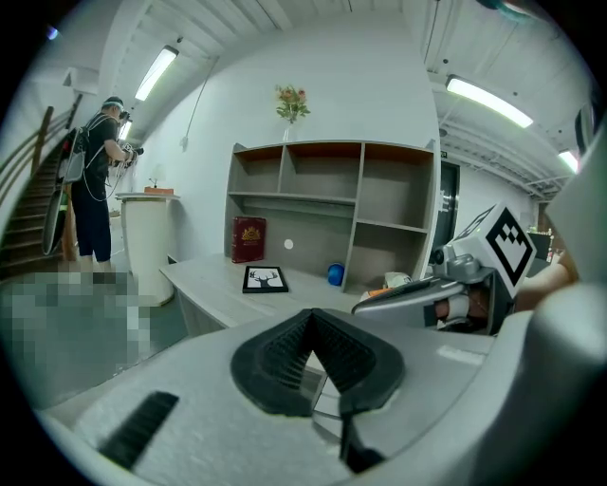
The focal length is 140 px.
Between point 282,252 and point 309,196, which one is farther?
point 282,252

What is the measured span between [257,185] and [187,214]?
83.6 cm

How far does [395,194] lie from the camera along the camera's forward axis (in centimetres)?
50.3

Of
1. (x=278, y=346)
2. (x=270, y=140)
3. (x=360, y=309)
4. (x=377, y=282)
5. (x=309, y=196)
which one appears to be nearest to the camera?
(x=278, y=346)

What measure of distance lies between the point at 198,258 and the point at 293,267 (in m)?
0.48

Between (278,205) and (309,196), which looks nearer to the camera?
(309,196)

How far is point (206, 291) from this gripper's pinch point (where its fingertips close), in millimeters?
432

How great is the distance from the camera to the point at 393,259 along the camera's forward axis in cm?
53.7

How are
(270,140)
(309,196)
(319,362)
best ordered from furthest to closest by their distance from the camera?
(270,140)
(309,196)
(319,362)

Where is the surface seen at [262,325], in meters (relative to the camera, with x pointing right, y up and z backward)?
(-0.028, -0.053, -0.082)

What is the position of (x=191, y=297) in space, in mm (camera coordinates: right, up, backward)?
(-335, -164, -335)

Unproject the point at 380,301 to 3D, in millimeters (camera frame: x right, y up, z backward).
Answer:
(70, -56, -120)

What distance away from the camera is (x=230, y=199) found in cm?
67.2

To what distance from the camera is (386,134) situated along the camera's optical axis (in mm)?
477

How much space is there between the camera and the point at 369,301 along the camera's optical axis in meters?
0.13

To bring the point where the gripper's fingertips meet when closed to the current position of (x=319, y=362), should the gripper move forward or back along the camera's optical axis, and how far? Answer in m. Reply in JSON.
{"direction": "forward", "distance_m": 0.116}

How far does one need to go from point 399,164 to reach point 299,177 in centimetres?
44.2

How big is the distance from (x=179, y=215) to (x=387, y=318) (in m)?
1.64

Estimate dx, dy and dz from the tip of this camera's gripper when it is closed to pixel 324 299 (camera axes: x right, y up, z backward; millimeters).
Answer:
(54, -140, -344)

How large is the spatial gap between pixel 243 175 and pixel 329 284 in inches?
27.98

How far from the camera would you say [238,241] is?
24.98 inches

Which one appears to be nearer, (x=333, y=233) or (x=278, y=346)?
(x=278, y=346)

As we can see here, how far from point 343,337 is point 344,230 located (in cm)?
55.9

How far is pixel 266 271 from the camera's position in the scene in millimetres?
591

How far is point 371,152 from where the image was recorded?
458mm

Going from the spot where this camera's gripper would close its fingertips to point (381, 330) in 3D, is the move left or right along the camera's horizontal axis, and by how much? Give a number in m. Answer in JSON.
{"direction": "right", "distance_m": 0.034}

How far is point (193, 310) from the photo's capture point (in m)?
0.53
